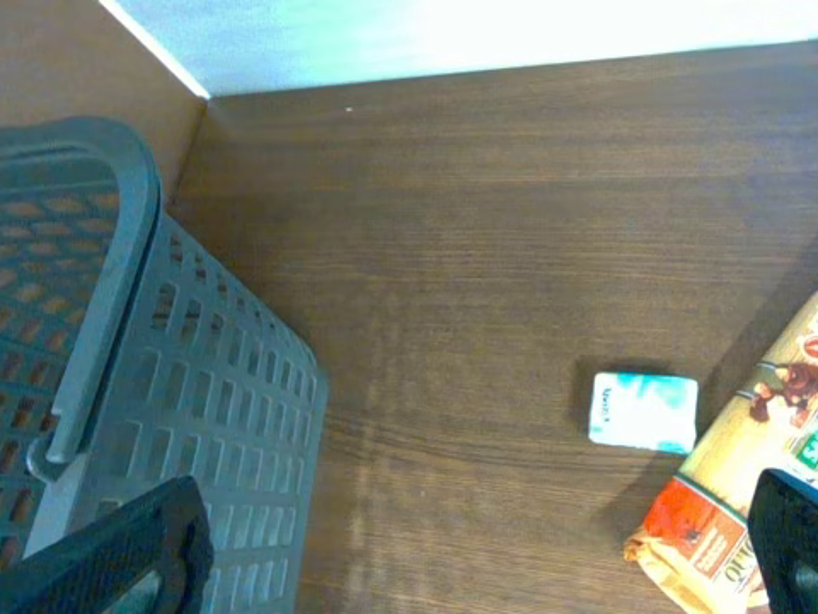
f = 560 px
Say how far the tool tip is from the grey plastic basket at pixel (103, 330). [centimetres] 21.0
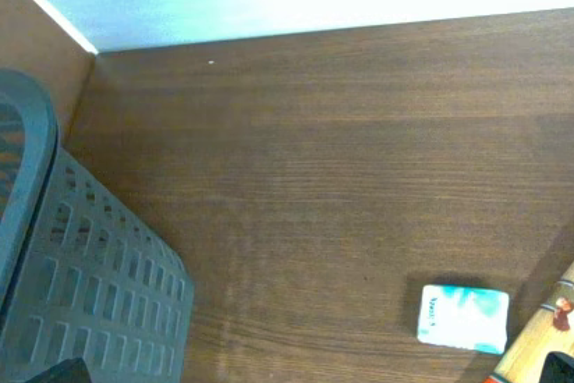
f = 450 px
Say how far the tool tip is from the basket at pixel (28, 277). [centimetres] 21.7
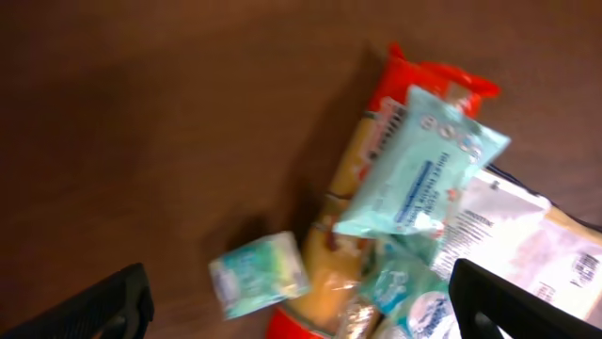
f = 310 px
Say how far the tool tip is from the green-blue pack at pixel (442, 146). [centimetres] 17.4
